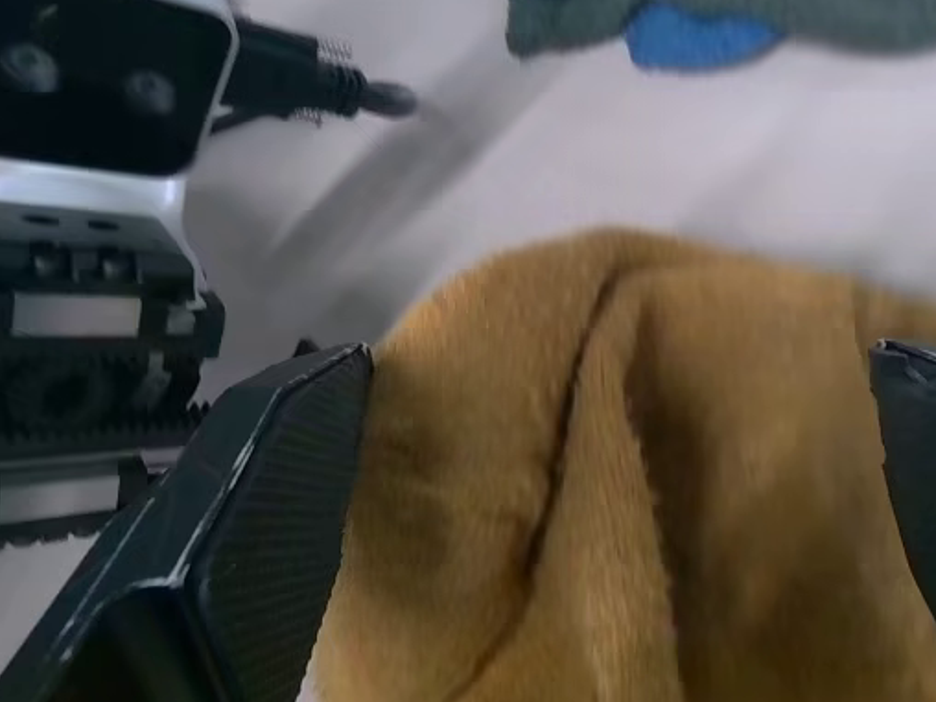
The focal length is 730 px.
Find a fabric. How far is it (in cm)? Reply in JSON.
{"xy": [620, 533], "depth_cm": 9.3}
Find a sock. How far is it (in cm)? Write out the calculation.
Location: (667, 39)
Opposite edges: (702, 17), (702, 69)
Apparent size = 69 - 17 = 52 px
Actual size ≈ 1.3 cm
Distance from the camera = focal length · actual size / apparent size = 730 · 1.3 / 52 = 18.2 cm
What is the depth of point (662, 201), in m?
0.179
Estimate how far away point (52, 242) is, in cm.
12.3
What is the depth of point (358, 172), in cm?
23.5
